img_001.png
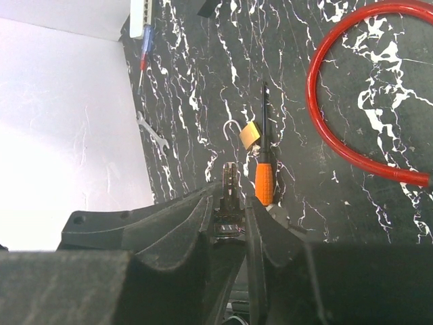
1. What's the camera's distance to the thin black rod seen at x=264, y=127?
Around 43.6 centimetres
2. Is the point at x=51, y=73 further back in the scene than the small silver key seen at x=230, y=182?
Yep
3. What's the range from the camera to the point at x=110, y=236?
Around 19.4 centimetres
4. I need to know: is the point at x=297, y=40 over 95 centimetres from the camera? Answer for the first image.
Nope
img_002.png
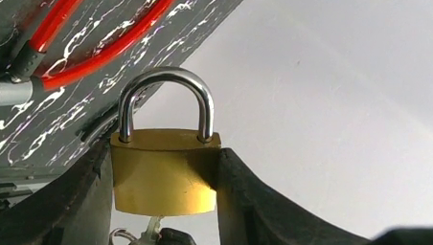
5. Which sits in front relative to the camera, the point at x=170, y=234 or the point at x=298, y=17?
The point at x=170, y=234
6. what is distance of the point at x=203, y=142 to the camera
Around 14.2 centimetres
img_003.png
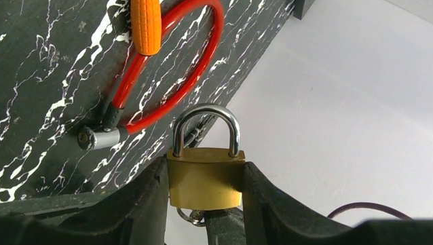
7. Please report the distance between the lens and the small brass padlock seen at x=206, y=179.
Around 13.8 centimetres
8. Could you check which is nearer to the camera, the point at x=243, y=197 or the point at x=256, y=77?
The point at x=243, y=197
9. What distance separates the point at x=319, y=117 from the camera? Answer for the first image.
Around 36.2 centimetres
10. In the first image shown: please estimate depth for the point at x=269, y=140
Around 43.8 centimetres
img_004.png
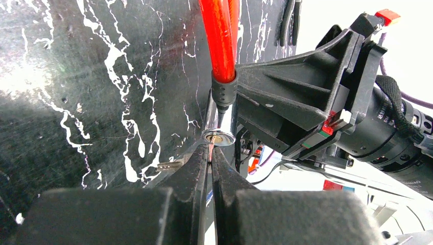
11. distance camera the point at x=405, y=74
Around 49.1 centimetres
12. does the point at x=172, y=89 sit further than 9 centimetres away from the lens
Yep
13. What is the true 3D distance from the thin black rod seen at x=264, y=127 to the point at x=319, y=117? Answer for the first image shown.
Around 9.4 centimetres
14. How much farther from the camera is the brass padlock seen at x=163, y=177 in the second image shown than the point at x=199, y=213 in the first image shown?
2.3 centimetres
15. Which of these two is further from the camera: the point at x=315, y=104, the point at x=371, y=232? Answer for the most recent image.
The point at x=315, y=104
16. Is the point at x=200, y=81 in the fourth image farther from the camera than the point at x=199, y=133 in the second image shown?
Yep
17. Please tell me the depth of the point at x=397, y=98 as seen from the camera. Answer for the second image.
Around 78.4 centimetres
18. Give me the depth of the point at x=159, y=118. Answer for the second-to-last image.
Around 42.0 centimetres
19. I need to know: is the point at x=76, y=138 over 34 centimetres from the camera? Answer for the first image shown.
Yep
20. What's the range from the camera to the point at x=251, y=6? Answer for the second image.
Around 79.3 centimetres
